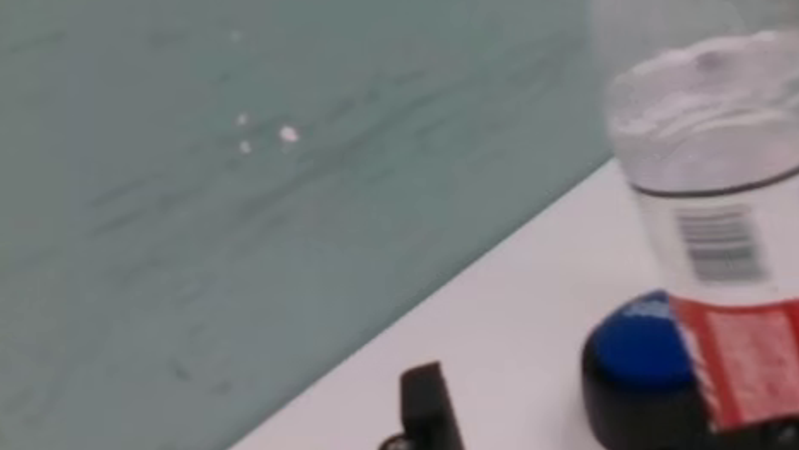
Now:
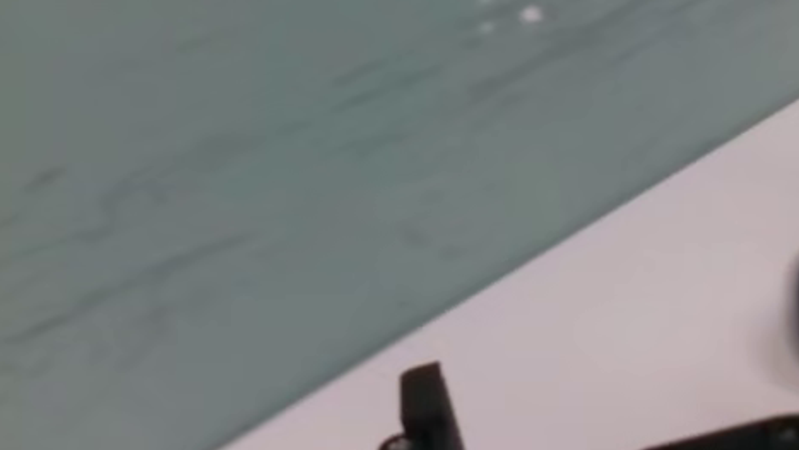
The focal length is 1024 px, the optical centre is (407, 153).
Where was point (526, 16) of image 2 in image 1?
[282, 136]
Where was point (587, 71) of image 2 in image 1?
[347, 189]
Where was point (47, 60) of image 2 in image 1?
out of view
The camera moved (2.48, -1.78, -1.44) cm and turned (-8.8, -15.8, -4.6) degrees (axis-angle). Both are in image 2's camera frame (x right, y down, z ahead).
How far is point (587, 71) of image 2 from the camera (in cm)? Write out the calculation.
In image 1: (347, 189)
Lens distortion: small
Corrected for the turn = (347, 189) rotated by (8.8, 15.8, 4.6) degrees = (638, 36)
Disparity in x = 638 − 587 = 51 px
Pixels from centre = 638 − 407 = 231 px
Depth = (focal length × move right − pixels from centre × move ahead) / disparity = (1024 × 2.48 − 231 × (-1.44)) / 51 = (2539.52 − (-332.64)) / 51 = 2872.16 / 51 = 56.3 cm
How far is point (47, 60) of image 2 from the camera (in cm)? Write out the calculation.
In image 1: out of view, so can't triangulate
Estimated depth ≈ 45.4 cm
